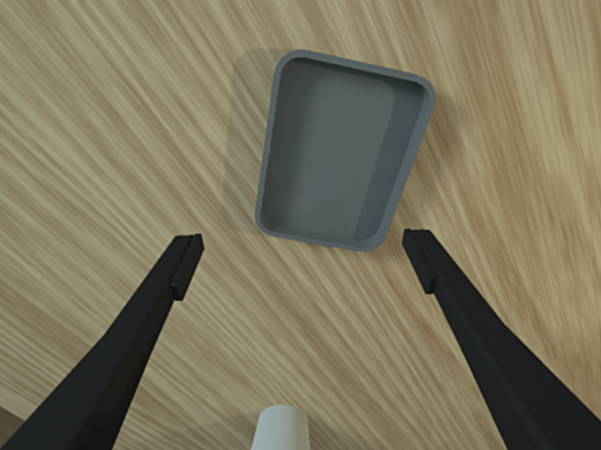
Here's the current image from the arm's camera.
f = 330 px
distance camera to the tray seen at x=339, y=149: 212 millimeters
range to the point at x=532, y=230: 240 millimeters
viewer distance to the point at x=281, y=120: 204 millimeters
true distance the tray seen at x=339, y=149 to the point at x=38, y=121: 196 millimeters
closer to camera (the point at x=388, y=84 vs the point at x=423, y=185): the point at x=388, y=84
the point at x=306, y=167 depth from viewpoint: 219 millimeters
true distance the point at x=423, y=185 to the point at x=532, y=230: 94 millimeters
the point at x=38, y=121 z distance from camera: 214 millimeters
